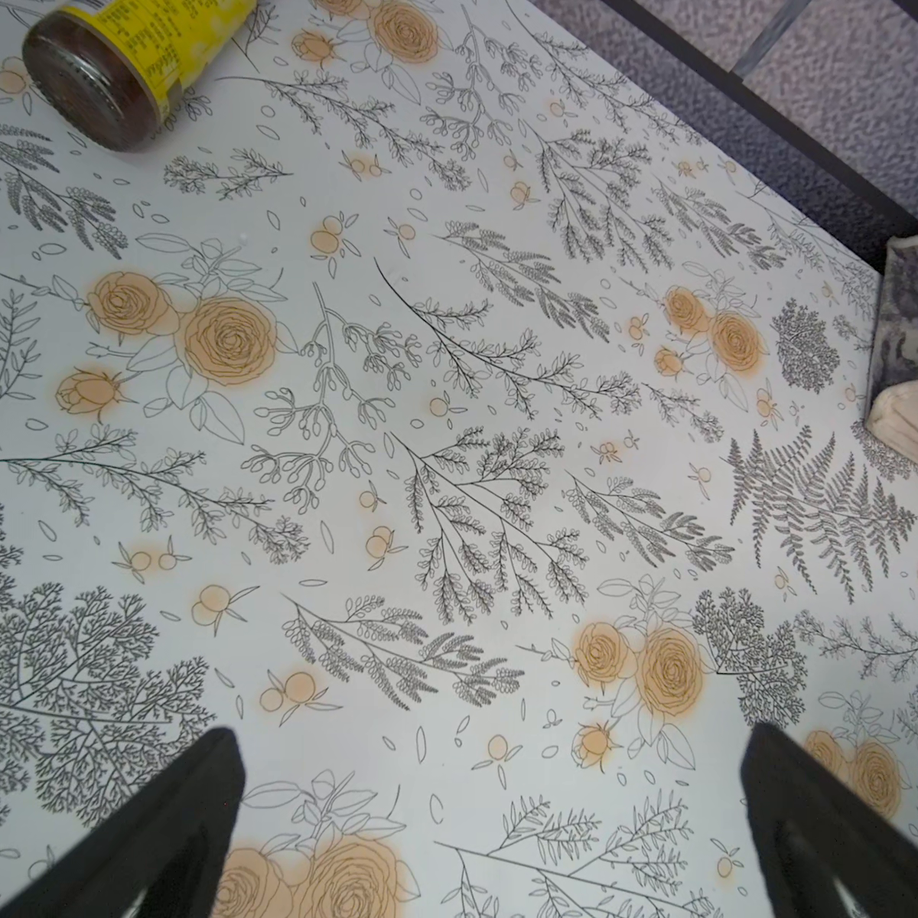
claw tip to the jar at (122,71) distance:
10 in
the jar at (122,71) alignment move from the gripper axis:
left: 5 in; up: 5 in
